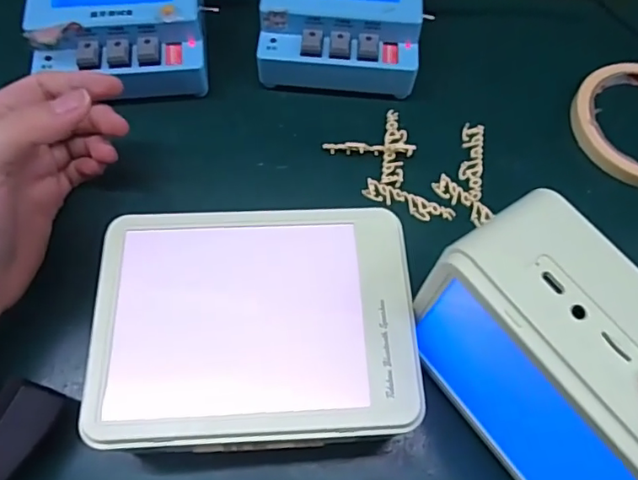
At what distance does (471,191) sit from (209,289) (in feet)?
0.564

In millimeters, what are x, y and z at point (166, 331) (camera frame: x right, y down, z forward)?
(-67, 40, 234)

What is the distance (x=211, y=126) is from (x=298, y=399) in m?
0.193

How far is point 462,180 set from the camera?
1.067ft

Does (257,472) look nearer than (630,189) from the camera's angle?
Yes

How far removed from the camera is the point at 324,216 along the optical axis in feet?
0.842

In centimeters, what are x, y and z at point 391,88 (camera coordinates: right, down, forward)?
(4.7, -9.8, 33.9)

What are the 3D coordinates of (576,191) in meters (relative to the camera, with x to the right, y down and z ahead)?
(0.160, -0.030, 0.324)

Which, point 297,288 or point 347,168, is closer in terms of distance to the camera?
point 297,288

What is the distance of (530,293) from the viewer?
18.2 cm

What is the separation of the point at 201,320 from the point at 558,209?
15.7 centimetres

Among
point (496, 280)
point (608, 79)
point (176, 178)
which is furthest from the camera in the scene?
point (608, 79)

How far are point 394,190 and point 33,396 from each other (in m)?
0.216

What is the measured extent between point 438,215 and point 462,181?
0.029 metres

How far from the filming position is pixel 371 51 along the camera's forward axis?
330mm

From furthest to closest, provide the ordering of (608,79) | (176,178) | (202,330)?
(608,79), (176,178), (202,330)

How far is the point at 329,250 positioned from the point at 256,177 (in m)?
0.097

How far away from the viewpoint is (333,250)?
9.80 inches

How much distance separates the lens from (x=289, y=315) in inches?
9.51

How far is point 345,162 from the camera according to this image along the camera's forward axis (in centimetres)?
32.8

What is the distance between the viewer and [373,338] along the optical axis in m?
0.228

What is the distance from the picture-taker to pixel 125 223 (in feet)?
0.814

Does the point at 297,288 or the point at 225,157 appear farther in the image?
the point at 225,157
